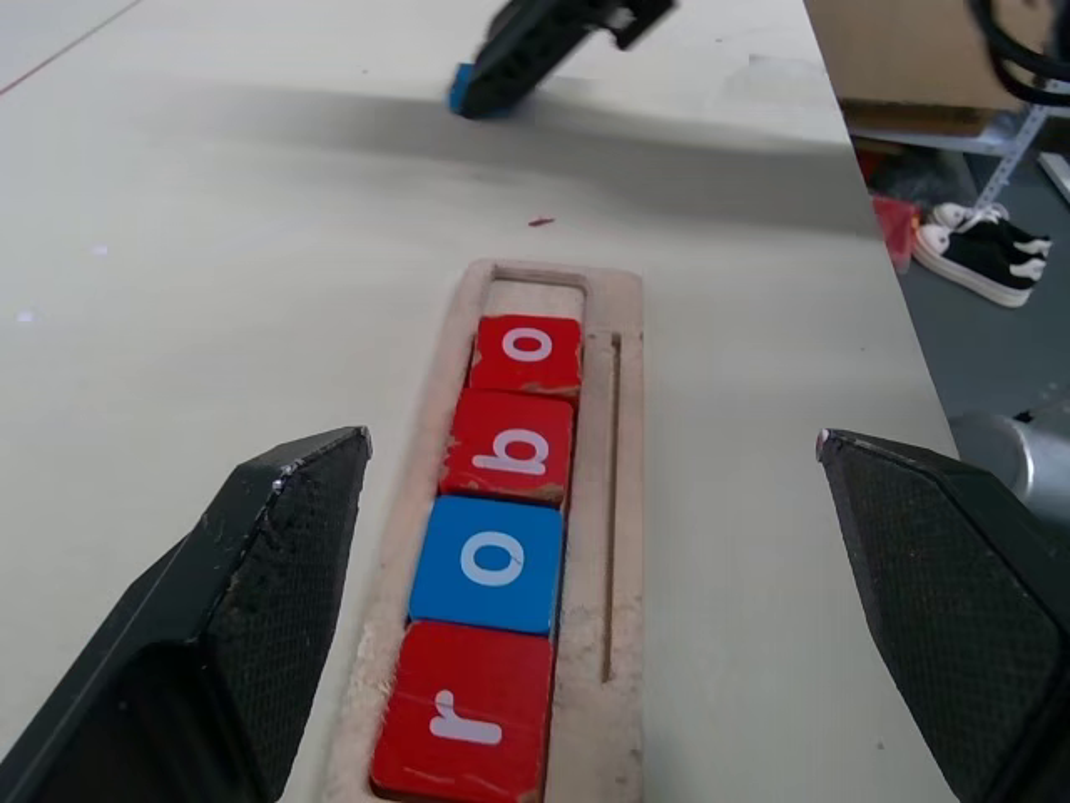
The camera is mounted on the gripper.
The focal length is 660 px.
Quick one: is the blue block located at (489, 569) under 2cm wide? Format: JSON
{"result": false}
